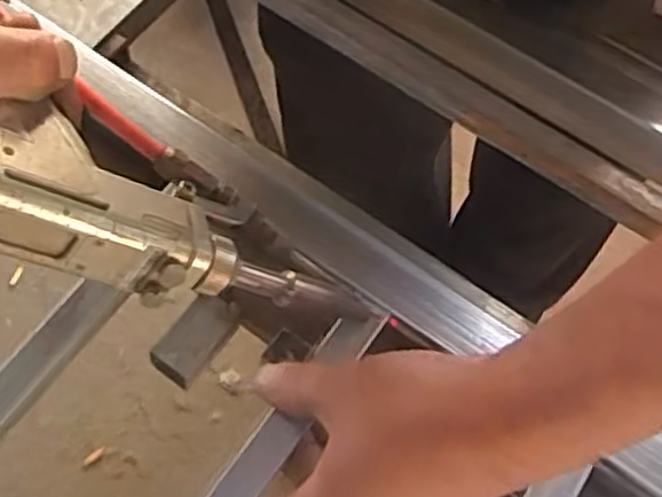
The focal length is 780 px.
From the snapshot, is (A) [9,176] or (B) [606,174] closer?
(A) [9,176]

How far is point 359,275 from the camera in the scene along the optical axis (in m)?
0.42

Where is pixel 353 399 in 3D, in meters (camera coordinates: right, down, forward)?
(0.009, 0.063, 0.328)

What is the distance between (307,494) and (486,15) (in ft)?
1.00

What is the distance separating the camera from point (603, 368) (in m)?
0.26

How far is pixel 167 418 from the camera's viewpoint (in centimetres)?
113.7

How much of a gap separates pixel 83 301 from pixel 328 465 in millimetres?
154

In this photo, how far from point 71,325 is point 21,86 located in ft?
0.47

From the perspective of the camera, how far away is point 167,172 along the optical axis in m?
0.37

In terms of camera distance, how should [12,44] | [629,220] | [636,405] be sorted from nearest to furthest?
[636,405], [12,44], [629,220]

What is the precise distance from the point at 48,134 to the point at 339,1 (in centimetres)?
25.6

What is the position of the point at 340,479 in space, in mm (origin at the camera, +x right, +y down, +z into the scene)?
(3, 94, 320)

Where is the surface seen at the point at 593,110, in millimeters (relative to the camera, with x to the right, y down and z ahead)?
(154, -82, 482)

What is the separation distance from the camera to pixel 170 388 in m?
1.15

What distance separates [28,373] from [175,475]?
78.7 cm

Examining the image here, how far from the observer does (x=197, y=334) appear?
406mm

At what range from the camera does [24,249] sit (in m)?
0.28

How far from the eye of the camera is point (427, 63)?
0.49 metres

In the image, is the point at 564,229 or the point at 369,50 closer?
the point at 369,50

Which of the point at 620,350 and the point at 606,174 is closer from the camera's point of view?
the point at 620,350

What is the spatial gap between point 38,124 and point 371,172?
0.60 meters

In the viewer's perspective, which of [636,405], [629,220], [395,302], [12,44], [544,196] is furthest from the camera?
[544,196]

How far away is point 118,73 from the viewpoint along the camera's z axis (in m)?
0.43
